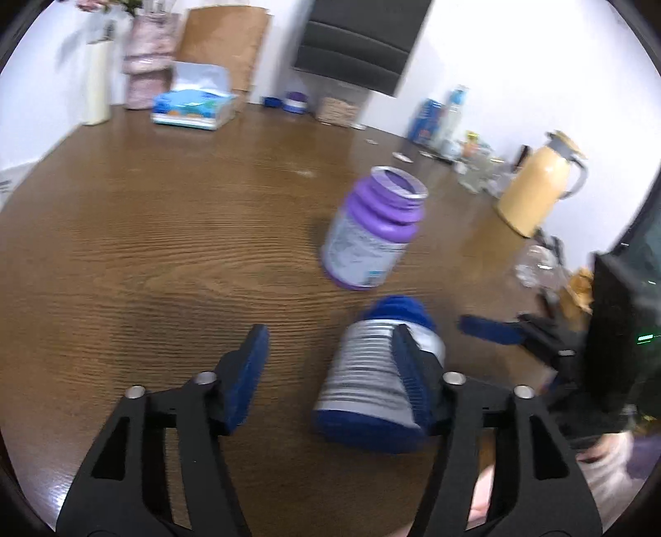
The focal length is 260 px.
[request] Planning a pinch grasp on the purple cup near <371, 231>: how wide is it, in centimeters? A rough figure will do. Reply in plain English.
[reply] Around 6 cm, I'd say.
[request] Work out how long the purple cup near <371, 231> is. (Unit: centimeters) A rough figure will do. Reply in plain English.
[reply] Somewhere around 11 cm.
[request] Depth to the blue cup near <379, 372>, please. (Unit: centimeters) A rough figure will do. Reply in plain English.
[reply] Somewhere near 13 cm.
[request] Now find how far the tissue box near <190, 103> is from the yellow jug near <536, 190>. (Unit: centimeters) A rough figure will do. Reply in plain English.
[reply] My estimate is 78 cm.
